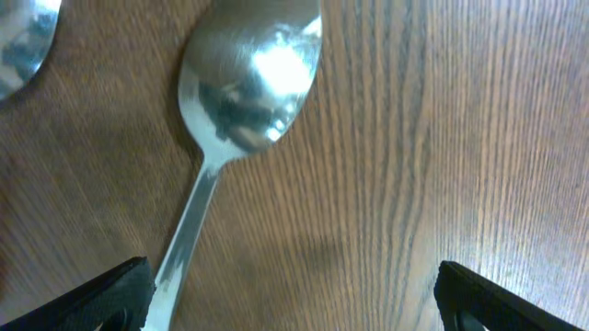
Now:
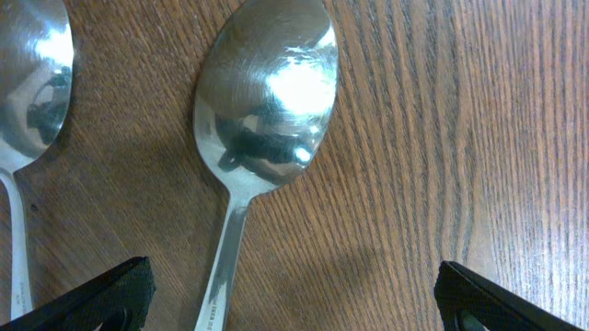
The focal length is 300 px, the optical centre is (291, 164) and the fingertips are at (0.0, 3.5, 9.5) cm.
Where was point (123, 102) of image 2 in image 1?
[108, 54]
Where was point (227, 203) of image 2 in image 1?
[200, 166]
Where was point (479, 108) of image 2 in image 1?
[438, 109]
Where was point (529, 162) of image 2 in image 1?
[473, 163]
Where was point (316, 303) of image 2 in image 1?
[272, 276]
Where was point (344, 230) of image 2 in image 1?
[307, 207]
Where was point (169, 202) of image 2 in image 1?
[141, 161]
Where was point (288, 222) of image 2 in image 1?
[256, 194]
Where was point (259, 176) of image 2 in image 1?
[235, 143]
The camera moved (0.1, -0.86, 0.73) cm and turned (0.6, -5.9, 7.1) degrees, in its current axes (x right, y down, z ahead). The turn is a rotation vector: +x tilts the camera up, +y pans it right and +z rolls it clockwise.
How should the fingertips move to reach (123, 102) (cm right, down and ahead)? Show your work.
Match in image 1: (108, 54)
Lens distortion: small
Without the rotation = (108, 54) rotated by (-0.6, 5.9, -7.1) degrees = (137, 84)
Disparity in y = 84 - 102 = -18 px
Pixels from centre = 84 - 164 = -80 px
Depth = (focal length * move down - pixels from centre * move ahead) / disparity = (300 * (-0.86) - (-80) * 0.73) / (-18) = (-258 - (-58.4)) / (-18) = -199.6 / (-18) = 11.1 cm
Right of the camera = (x - centre x) * depth / focal length = (123 - 291) * 11.1 / 300 = -6.2 cm
Down from the camera = (y - centre y) * depth / focal length = (102 - 164) * 11.1 / 300 = -2.3 cm
From the fingertips = (right, down, depth) - fingertips = (-6.2, -2.3, 11.1) - (0.0, 3.5, 9.5) = (-6.2, -5.8, 1.6) cm
Between the fingers? no
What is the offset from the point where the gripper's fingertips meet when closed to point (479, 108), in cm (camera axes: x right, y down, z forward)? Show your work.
Match in image 1: (438, 109)
Lens distortion: small
Without the rotation = (438, 109) rotated by (-0.6, 5.9, -7.1) degrees = (470, 88)
Disparity in y = 88 - 108 = -20 px
Pixels from centre = 88 - 164 = -76 px
Depth = (focal length * move down - pixels from centre * move ahead) / disparity = (300 * (-0.86) - (-76) * 0.73) / (-20) = (-258 - (-55.48)) / (-20) = -202.52 / (-20) = 10.1 cm
Right of the camera = (x - centre x) * depth / focal length = (479 - 291) * 10.1 / 300 = 6.3 cm
Down from the camera = (y - centre y) * depth / focal length = (108 - 164) * 10.1 / 300 = -1.9 cm
From the fingertips = (right, down, depth) - fingertips = (6.3, -1.9, 10.1) - (0.0, 3.5, 9.5) = (6.3, -5.4, 0.6) cm
Between the fingers? no
